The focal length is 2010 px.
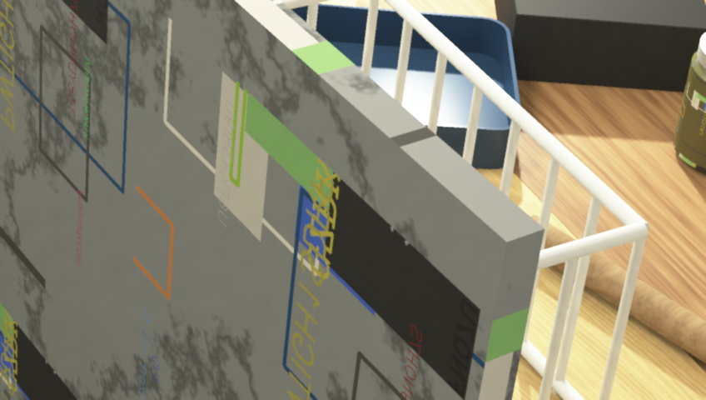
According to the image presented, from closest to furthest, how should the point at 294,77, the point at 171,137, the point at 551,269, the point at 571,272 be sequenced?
the point at 294,77, the point at 171,137, the point at 571,272, the point at 551,269

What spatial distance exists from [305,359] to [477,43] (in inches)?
29.97

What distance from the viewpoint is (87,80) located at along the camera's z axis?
1.122m

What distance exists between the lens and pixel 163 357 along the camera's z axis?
113.6 cm

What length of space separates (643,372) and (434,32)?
27.9 cm

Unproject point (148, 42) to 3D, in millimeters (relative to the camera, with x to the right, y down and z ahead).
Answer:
(-106, -82, 1046)

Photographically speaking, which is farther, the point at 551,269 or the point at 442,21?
the point at 442,21

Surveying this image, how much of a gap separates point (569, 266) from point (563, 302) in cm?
2.8

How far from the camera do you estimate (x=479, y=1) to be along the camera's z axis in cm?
179.9

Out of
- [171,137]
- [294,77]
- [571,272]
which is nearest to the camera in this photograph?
[294,77]

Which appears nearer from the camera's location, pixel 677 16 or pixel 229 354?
pixel 229 354

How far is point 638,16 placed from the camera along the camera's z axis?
65.96 inches

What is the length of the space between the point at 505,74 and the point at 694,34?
0.528ft

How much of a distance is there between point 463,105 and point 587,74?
0.118 meters

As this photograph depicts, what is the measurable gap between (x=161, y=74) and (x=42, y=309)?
11.10 inches

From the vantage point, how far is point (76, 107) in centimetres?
114.5

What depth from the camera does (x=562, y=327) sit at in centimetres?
125.4

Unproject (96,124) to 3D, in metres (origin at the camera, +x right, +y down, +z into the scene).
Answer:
(-0.143, -0.042, 1.127)

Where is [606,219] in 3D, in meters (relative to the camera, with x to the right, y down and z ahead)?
(0.195, 0.015, 1.545)

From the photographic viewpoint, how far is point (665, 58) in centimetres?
168.6

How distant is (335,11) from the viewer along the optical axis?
1694mm

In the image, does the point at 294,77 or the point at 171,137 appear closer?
the point at 294,77

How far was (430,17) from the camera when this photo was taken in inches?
66.89
